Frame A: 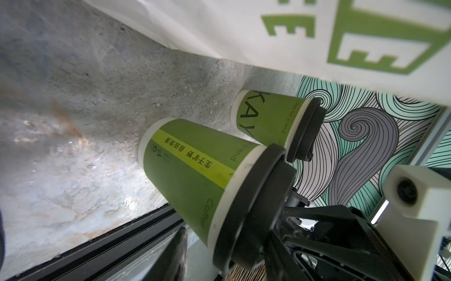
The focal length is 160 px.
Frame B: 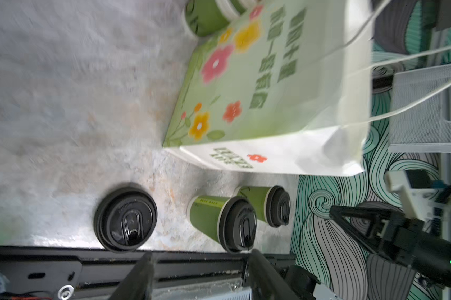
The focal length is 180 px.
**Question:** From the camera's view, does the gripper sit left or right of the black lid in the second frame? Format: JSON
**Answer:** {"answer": "right"}

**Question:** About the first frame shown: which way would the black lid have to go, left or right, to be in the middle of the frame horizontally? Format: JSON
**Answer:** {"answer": "left"}

